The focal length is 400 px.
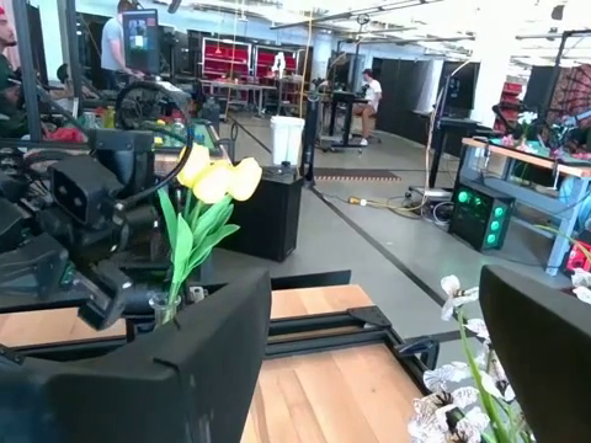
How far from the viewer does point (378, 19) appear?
4638 mm

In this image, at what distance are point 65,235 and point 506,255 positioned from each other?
11.062 ft

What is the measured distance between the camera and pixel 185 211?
1.436 feet

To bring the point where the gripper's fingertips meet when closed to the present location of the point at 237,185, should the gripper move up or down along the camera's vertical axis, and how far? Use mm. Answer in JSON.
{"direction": "up", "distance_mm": 57}

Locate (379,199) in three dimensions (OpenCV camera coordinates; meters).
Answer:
(0.890, -0.225, 4.120)

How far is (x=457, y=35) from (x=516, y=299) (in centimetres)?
519.7

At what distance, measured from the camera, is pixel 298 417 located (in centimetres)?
50.9

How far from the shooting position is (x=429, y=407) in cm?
19.2

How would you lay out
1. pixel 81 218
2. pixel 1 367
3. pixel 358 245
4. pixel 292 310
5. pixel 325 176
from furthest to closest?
pixel 325 176 > pixel 358 245 > pixel 292 310 > pixel 1 367 > pixel 81 218

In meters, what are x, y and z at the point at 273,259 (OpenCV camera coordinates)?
(-0.139, 0.254, 2.725)

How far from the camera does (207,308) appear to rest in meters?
0.08

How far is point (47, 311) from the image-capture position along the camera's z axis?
0.69 m

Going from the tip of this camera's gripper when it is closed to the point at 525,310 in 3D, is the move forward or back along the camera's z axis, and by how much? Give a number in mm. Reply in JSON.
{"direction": "back", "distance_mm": 28}

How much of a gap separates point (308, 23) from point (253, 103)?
1141 mm

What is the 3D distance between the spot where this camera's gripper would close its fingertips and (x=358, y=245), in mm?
2997

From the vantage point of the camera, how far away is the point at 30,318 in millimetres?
668

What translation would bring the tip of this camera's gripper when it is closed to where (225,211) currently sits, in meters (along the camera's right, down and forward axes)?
(-0.098, -0.030, 0.355)

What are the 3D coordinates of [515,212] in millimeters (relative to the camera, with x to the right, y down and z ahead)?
(1914, -80, 3300)

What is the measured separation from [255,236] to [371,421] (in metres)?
2.22

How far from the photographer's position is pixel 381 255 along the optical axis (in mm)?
2926

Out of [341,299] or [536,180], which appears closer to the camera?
[341,299]

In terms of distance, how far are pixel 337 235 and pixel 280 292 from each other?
2453 mm

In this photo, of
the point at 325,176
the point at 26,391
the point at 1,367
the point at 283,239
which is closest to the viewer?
the point at 26,391

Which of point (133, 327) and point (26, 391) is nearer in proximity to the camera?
point (26, 391)

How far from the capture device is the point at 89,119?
2038 millimetres

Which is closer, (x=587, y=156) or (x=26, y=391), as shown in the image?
(x=26, y=391)

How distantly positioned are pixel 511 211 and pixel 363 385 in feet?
10.05
